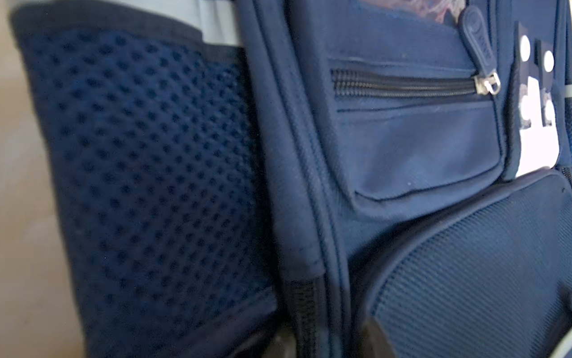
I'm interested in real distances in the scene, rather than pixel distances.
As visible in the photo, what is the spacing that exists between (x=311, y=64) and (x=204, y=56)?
0.026 m

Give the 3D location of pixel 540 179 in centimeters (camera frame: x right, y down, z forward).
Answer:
(15.0, 0.0, 16.0)

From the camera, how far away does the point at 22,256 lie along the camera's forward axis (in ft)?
0.269

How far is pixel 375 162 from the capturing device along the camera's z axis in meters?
0.094

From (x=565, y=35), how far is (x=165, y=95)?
28.5 cm

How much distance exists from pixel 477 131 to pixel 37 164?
15.7 centimetres

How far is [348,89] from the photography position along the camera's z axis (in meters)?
0.088

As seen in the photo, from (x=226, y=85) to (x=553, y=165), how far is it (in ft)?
0.746

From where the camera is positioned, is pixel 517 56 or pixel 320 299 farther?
pixel 517 56

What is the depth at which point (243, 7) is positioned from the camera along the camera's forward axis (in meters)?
0.071

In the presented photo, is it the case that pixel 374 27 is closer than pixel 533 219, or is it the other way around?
pixel 374 27

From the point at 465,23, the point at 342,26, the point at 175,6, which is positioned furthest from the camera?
the point at 465,23

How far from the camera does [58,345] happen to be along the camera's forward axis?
84mm

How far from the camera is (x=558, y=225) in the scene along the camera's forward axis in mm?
169

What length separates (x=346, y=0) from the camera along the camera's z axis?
8.8cm

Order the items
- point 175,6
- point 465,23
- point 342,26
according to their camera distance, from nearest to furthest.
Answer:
point 175,6, point 342,26, point 465,23

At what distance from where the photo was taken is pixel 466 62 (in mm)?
127

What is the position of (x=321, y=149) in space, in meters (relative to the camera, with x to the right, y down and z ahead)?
(0.010, -0.008, 0.081)

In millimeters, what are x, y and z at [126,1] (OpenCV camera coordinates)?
(-30, -32, 61)

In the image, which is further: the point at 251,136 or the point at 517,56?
the point at 517,56

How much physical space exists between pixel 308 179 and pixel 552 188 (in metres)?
0.185

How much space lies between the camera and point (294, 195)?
7.6cm

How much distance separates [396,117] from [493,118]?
76 mm
